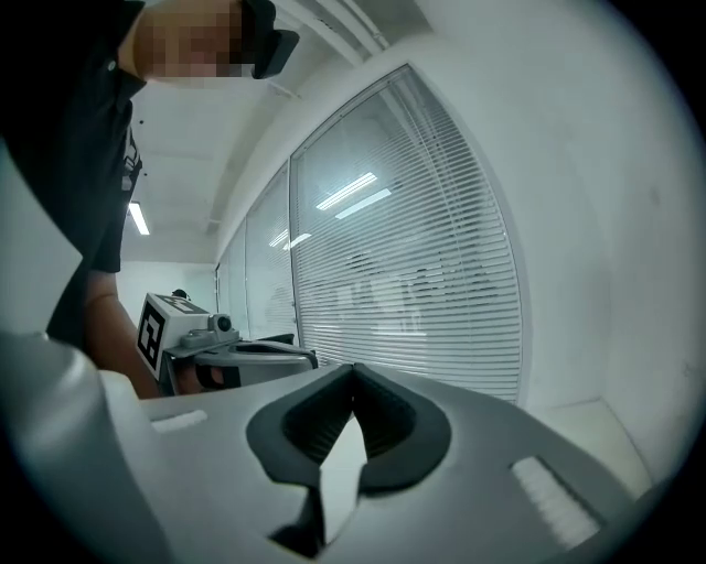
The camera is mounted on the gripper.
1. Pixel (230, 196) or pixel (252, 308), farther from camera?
pixel (230, 196)
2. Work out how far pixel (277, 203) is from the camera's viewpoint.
about 1.33 meters
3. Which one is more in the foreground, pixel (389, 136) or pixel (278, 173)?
pixel (389, 136)
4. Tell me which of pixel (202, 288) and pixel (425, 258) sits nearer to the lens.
pixel (425, 258)
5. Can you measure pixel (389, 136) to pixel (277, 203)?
about 1.08 meters
